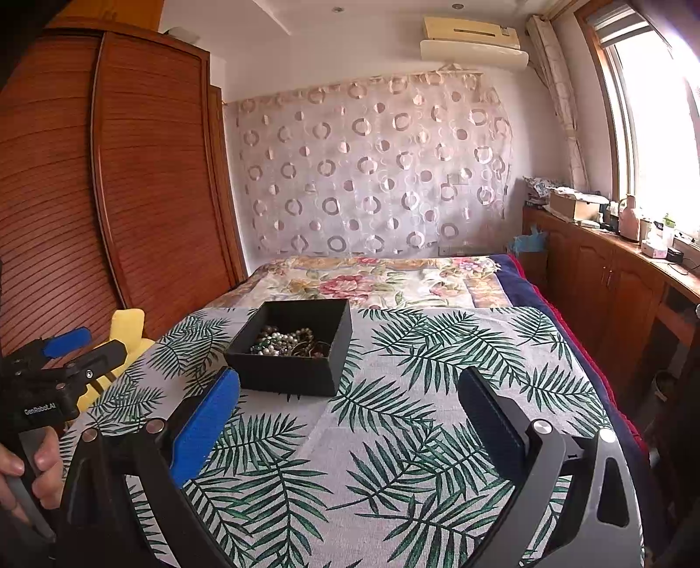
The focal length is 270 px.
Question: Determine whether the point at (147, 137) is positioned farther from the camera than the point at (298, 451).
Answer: Yes.

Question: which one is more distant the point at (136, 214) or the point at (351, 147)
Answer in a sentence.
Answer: Between the point at (136, 214) and the point at (351, 147), the object deeper in the scene is the point at (351, 147).

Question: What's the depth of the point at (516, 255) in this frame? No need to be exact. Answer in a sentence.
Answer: The distance between the lens and the point at (516, 255) is 1562mm.

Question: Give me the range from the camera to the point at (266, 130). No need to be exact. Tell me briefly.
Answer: Measured from the camera, the point at (266, 130) is 1911mm away.

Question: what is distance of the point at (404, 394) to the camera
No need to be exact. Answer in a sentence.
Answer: Seen from the camera, the point at (404, 394) lies at a depth of 271mm.

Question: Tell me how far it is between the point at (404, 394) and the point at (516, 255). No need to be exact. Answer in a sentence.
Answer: The vector from the point at (404, 394) to the point at (516, 255) has a length of 1723mm.

